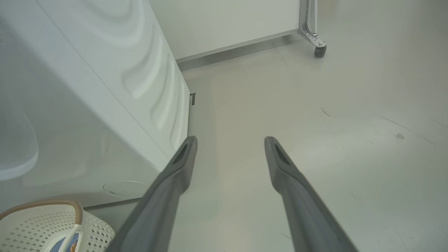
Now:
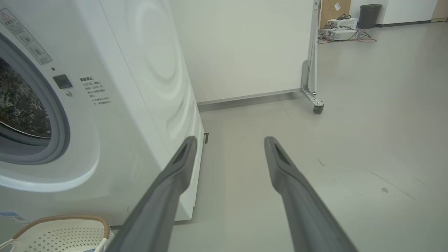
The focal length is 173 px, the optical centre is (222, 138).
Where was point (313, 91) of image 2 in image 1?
[313, 32]
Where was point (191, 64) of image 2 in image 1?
[163, 9]
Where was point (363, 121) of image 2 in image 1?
[372, 60]
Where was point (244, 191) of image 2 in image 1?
[239, 154]
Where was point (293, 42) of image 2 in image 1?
out of view
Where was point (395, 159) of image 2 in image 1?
[410, 100]
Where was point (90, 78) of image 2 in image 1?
out of view
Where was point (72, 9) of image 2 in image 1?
out of view
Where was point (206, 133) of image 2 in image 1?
[192, 94]
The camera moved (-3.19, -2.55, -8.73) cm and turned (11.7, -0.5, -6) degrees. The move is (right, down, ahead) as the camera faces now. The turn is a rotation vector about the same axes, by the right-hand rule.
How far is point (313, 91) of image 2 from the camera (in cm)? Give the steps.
Match in image 1: (313, 32)
Lens distortion: small
Without the rotation = (313, 32) rotated by (-11.7, 0.5, 6) degrees = (315, 84)
Parallax in y = 84 - 91 = -7 px, too small to triangulate
Depth ~ 105.0 cm
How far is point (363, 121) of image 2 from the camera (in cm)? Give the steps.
Match in image 1: (372, 60)
Lens distortion: too large to triangulate
Depth ~ 79.5 cm
